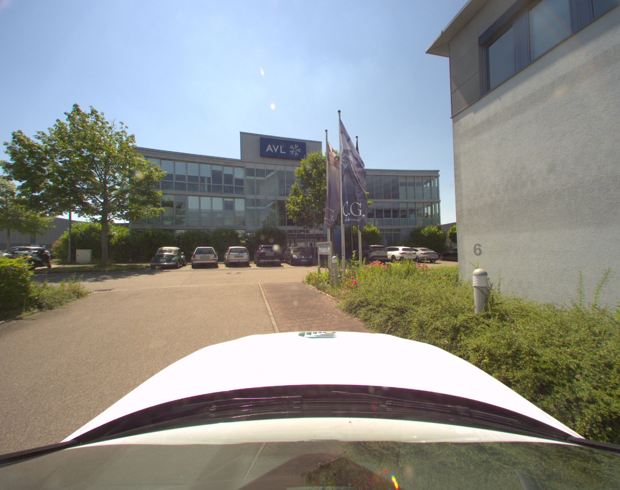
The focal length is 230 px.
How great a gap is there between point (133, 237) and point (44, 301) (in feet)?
59.1

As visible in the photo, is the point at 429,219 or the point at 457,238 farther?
the point at 429,219

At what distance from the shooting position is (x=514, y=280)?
6.71m

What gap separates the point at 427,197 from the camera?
32449 millimetres

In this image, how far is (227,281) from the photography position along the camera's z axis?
10.4m

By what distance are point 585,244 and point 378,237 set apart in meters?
21.5

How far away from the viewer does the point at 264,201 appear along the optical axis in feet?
97.0

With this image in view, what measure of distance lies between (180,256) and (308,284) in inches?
468

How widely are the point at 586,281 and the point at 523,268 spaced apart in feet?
4.23

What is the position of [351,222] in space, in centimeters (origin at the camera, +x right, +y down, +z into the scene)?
(129, -72, 805)

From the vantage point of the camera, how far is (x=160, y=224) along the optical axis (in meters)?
23.5

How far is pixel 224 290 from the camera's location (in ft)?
26.0

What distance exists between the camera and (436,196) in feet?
106

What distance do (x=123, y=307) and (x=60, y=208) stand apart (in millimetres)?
13110

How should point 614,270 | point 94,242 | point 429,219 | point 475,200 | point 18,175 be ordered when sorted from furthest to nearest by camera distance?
point 429,219 > point 94,242 > point 18,175 > point 475,200 > point 614,270

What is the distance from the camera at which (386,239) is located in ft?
104

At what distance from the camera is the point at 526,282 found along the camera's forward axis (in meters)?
6.40

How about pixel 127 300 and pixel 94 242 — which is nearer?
pixel 127 300

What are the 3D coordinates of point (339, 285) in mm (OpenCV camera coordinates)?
(818, 1359, 7686)

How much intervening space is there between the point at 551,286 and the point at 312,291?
6425 millimetres

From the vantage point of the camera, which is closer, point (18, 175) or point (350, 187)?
point (350, 187)

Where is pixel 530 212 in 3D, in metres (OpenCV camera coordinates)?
(5.83, -0.82, 6.27)

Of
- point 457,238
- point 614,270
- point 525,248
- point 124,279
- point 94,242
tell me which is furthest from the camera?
point 94,242
